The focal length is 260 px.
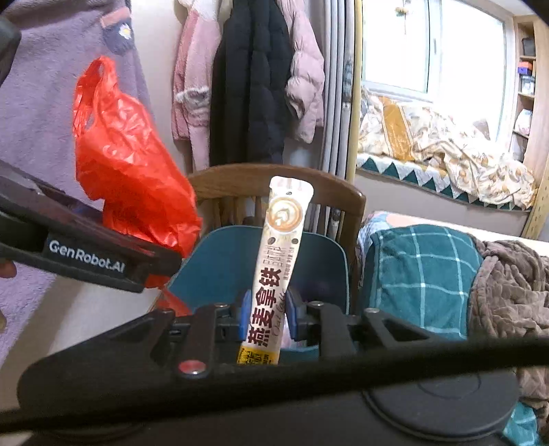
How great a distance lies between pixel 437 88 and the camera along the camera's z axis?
157.2 cm

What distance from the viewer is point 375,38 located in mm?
1483

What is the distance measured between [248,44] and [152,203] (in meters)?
0.919

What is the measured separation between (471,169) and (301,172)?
143.1 centimetres

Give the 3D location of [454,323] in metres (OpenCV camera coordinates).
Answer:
(0.367, 0.178, 0.386)

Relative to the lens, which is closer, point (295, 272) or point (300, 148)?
point (295, 272)

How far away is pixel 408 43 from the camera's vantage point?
142.0cm

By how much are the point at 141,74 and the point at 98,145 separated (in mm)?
741

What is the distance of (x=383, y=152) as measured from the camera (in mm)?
1419

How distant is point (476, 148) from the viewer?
1.243 meters

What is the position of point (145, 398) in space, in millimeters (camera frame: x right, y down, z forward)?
(-27, 35, 41)

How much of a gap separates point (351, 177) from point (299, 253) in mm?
1051

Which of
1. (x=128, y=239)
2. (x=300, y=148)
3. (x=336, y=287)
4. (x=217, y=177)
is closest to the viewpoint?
(x=128, y=239)

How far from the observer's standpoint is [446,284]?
0.455 m

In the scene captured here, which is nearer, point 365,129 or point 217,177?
point 217,177

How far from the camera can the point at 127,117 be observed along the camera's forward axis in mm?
117

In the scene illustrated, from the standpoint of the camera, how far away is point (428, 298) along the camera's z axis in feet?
1.450

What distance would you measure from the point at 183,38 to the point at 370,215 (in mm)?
1132

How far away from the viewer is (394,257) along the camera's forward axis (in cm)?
57.1

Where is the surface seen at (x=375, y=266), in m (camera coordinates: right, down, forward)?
(0.267, 0.082, 0.606)

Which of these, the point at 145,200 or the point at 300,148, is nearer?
the point at 145,200

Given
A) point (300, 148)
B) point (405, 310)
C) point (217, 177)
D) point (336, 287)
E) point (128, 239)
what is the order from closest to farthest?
1. point (128, 239)
2. point (336, 287)
3. point (405, 310)
4. point (217, 177)
5. point (300, 148)

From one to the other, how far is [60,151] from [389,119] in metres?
1.800
